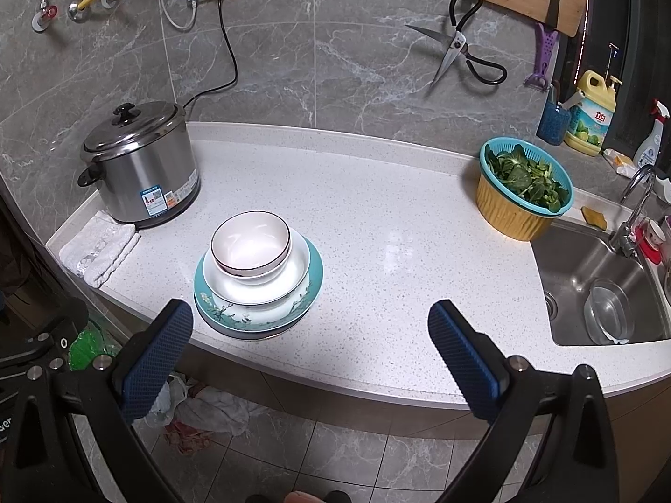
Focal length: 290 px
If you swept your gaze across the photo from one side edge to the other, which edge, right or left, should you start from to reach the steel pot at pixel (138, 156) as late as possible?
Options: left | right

right

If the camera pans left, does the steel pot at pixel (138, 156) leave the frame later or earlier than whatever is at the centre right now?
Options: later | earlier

later

